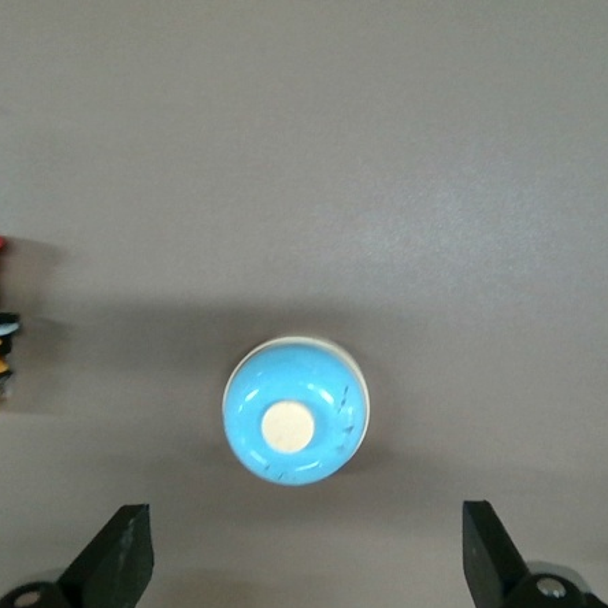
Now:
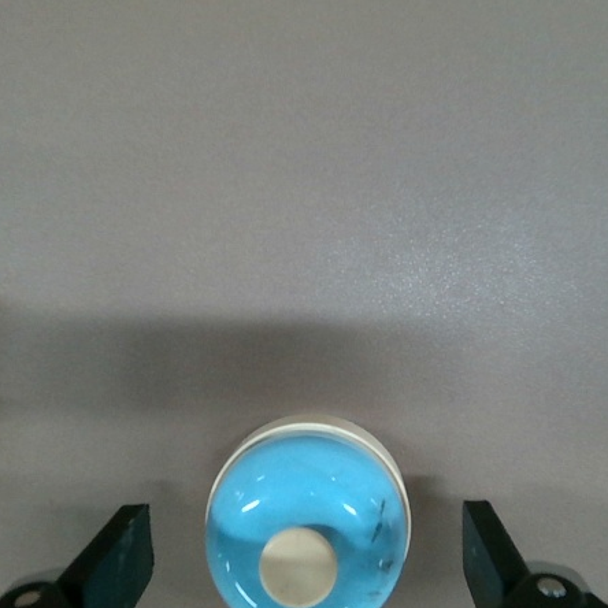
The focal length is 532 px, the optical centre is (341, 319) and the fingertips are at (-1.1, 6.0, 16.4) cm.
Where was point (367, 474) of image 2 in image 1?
[337, 371]
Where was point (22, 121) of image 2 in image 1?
[78, 116]
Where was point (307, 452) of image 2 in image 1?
[295, 354]
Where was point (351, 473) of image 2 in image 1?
[324, 368]
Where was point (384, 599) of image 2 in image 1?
[347, 454]
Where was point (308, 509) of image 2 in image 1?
[294, 390]
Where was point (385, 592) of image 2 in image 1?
[349, 448]
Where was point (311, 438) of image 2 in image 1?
[297, 347]
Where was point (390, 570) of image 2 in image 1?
[352, 432]
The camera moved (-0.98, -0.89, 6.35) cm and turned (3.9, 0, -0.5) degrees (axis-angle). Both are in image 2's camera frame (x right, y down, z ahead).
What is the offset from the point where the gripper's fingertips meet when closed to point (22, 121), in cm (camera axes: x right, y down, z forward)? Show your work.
Same point in image 1: (78, 116)
Lens distortion: small
Without the rotation = (78, 116) rotated by (-3.9, 0, 0.5) degrees = (86, 154)
Shift in x = 86 − 22 = 64 px
Pixels from centre = 86 − 341 = -255 px
Depth = (focal length × move right − pixels from centre × move ahead) ÷ shift = (532 × (-0.98) − (-255) × 6.35) ÷ 64 = (-521.36 − (-1619.25)) ÷ 64 = 1097.89 ÷ 64 = 17.2 cm
Right of the camera = (x − centre x) × depth ÷ focal length = (22 − 341) × 17.2 ÷ 532 = -10.3 cm
Down from the camera = (y − centre y) × depth ÷ focal length = (121 − 319) × 17.2 ÷ 532 = -6.4 cm
From the fingertips = (right, down, depth) − fingertips = (-10.3, -6.4, 17.2) − (-1.1, 6.0, 16.4) = (-9.2, -12.4, 0.8) cm
Is that point where the fingertips would close? no
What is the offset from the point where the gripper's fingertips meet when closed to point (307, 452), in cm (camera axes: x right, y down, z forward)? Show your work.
Same point in image 1: (295, 354)
Lens distortion: small
Without the rotation = (295, 354) rotated by (-3.9, 0, 0.5) degrees = (294, 390)
Shift in y = 390 − 452 = -62 px
Pixels from centre = 390 − 319 = 71 px
Depth = (focal length × move down − pixels from centre × move ahead) ÷ shift = (532 × (-0.89) − 71 × 6.35) ÷ (-62) = (-473.48 − 450.85) ÷ (-62) = -924.33 ÷ (-62) = 14.9 cm
Right of the camera = (x − centre x) × depth ÷ focal length = (307 − 341) × 14.9 ÷ 532 = -1.0 cm
Down from the camera = (y − centre y) × depth ÷ focal length = (452 − 319) × 14.9 ÷ 532 = 3.7 cm
From the fingertips = (right, down, depth) − fingertips = (-1.0, 3.7, 14.9) − (-1.1, 6.0, 16.4) = (0.1, -2.3, -1.5) cm
Is that point where the fingertips would close? no
